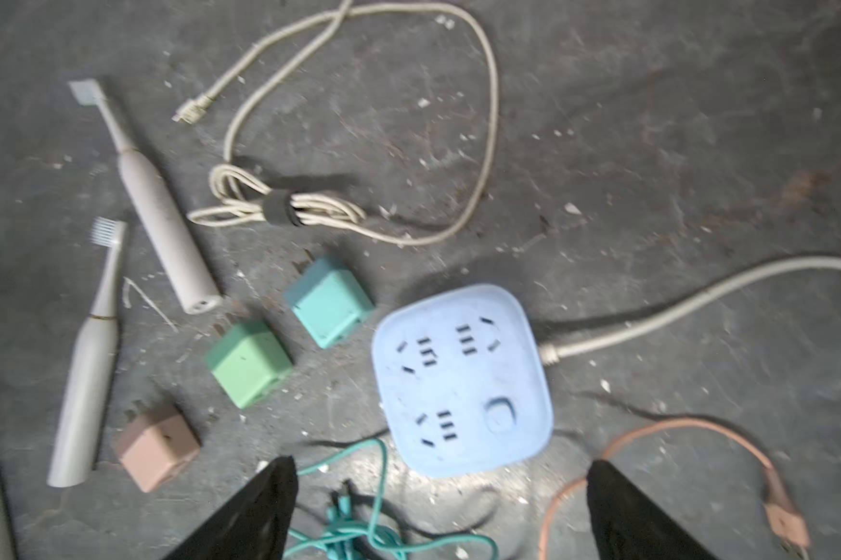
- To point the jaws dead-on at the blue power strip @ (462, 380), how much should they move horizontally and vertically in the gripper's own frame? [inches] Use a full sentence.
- The in-plane displacement from the gripper axis to the blue power strip @ (462, 380) amounts to 0.4 inches to the right and 1.6 inches down.
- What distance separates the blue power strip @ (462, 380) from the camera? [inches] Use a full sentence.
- The distance between the lens and the blue power strip @ (462, 380) is 7.4 inches.
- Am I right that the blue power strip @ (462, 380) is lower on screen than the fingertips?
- No.
